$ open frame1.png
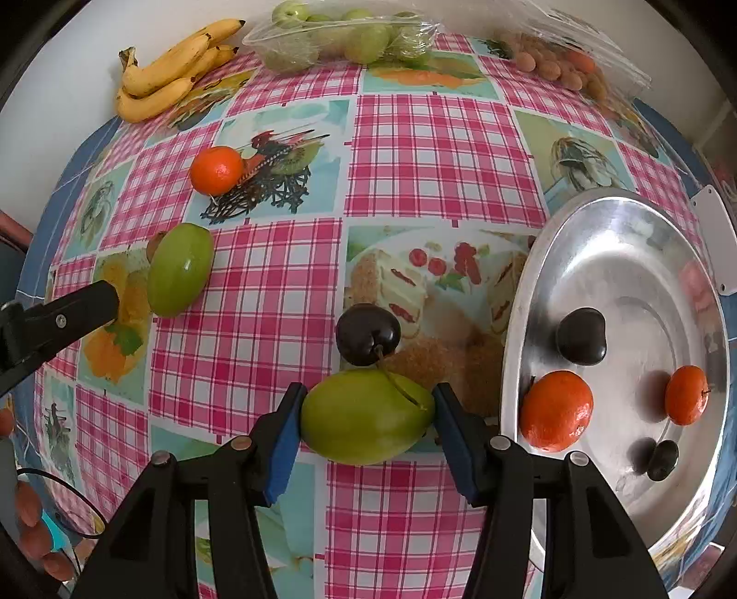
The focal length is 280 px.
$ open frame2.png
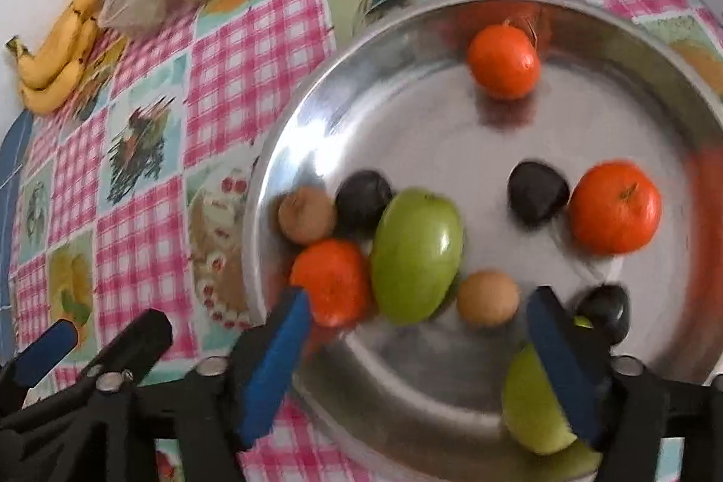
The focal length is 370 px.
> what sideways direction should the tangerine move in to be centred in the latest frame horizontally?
left
